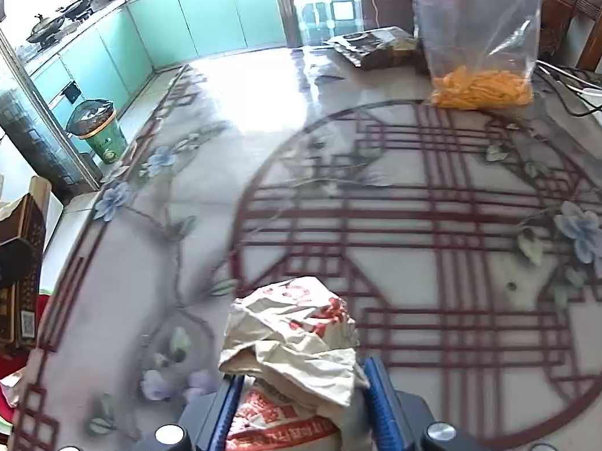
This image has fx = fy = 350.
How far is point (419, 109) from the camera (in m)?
0.415
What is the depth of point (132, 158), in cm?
45.7
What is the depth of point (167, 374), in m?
0.280
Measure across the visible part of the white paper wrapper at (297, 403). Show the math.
True span ≈ 3.4 cm
Opposite edges: (239, 404), (362, 402)
Span in the image = sqrt((362 - 239)^2 + (404 - 402)^2) = 123 px
